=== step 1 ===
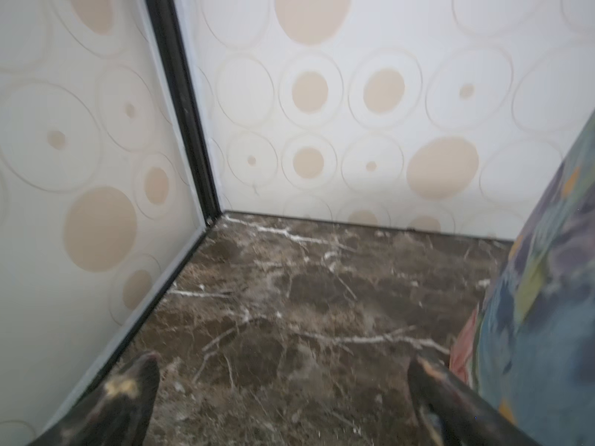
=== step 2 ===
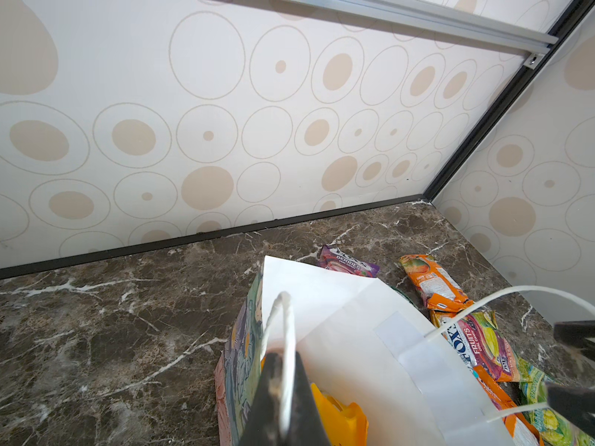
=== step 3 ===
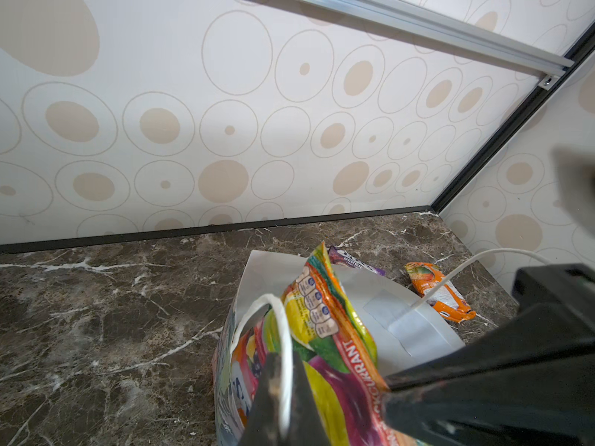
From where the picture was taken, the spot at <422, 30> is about 407 millimetres away.
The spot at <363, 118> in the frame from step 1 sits 411 millimetres from the camera.
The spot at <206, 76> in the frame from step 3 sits 361 millimetres from the camera.
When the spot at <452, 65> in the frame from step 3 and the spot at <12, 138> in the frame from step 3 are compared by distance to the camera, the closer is the spot at <12, 138> in the frame from step 3.
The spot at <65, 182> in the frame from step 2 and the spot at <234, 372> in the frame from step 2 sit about 386 millimetres from each other.
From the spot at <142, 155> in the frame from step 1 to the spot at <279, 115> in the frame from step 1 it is 228 millimetres.
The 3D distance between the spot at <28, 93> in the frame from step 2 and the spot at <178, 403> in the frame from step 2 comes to 421 millimetres.
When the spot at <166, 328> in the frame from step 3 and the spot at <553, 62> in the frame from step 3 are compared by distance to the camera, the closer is the spot at <166, 328> in the frame from step 3.
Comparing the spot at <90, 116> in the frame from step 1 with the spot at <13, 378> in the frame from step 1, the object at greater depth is the spot at <90, 116> in the frame from step 1.
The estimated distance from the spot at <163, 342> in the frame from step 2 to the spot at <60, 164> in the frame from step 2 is 296 millimetres.
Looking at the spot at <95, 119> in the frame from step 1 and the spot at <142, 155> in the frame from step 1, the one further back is the spot at <142, 155> in the frame from step 1.
